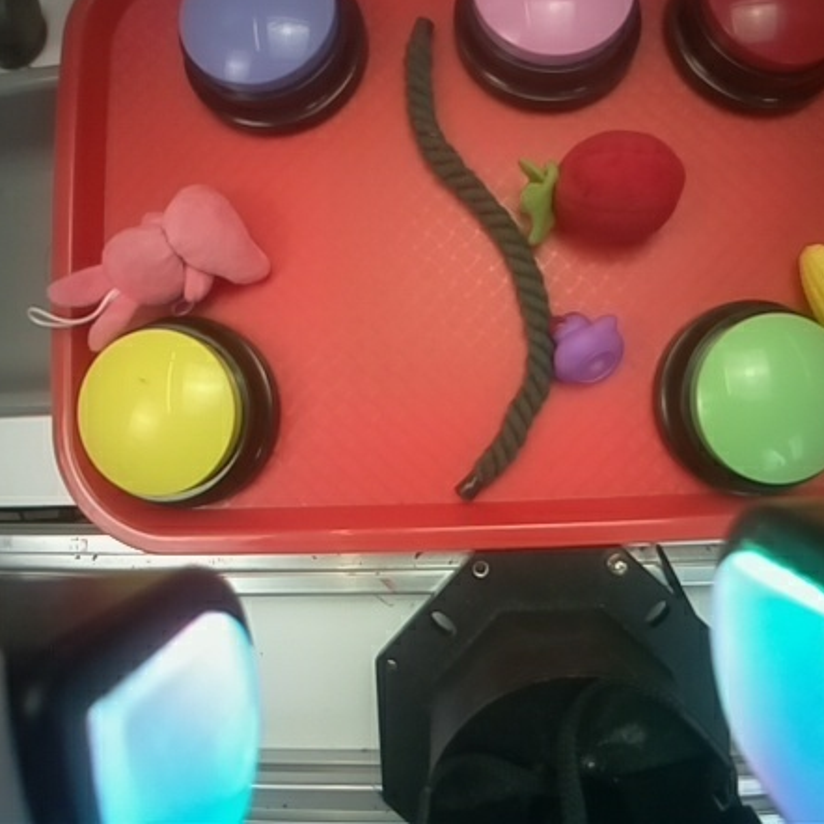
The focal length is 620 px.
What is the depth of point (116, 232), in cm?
28.5
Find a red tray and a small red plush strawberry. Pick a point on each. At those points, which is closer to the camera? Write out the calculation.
Red tray: pixel (371, 302), depth ≈ 28.5 cm
Small red plush strawberry: pixel (618, 187), depth ≈ 24.4 cm
Depths: 24.4 < 28.5
Closer: small red plush strawberry
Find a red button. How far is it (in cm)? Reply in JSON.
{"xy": [778, 0], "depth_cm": 25.6}
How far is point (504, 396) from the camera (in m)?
0.28
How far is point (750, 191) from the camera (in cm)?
29.0
